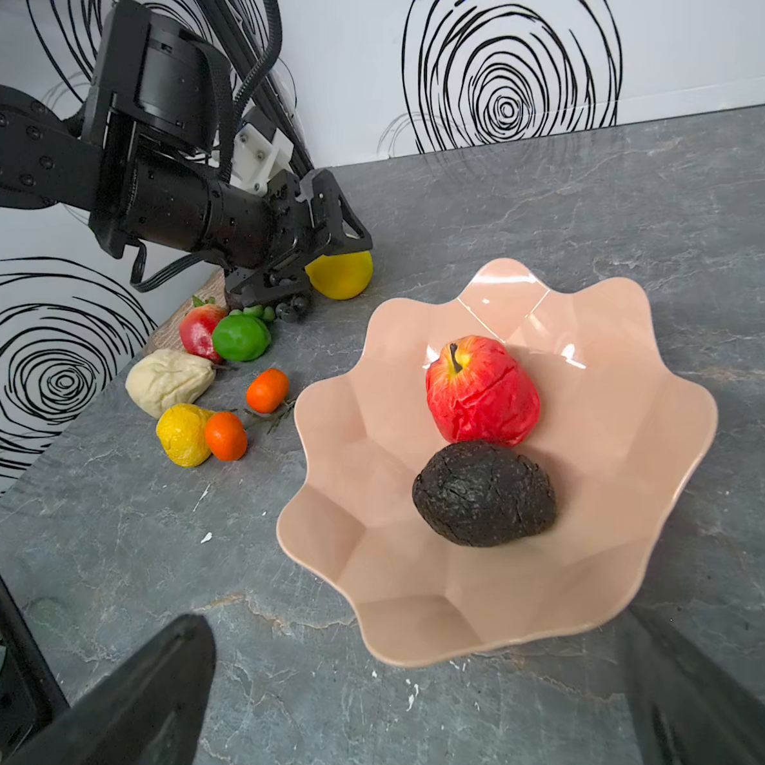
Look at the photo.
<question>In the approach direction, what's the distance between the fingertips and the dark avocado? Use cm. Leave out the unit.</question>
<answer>11.9</answer>
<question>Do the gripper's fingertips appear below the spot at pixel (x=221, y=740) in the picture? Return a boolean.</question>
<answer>False</answer>
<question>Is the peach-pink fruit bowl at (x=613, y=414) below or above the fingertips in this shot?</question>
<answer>Above</answer>
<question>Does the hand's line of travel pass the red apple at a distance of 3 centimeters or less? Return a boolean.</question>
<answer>False</answer>
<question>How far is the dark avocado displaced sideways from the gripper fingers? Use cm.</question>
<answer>4.0 right</answer>
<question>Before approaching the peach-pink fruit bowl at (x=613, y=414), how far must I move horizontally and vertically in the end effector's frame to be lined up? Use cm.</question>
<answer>12.3 right, then 4.6 down</answer>
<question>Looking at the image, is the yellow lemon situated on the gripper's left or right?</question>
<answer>left</answer>
